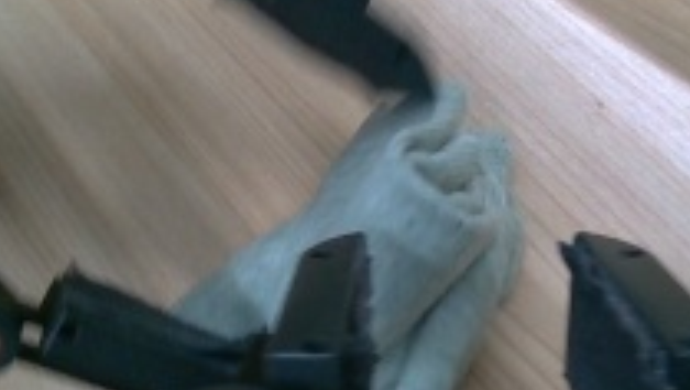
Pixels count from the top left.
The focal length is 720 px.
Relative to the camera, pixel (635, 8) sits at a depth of 6.2 inches.
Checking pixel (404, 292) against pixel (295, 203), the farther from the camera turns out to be pixel (295, 203).
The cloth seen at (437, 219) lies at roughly 3.9 inches from the camera.
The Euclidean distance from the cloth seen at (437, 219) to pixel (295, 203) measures 3.0 inches.
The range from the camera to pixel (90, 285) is 4.8 inches.
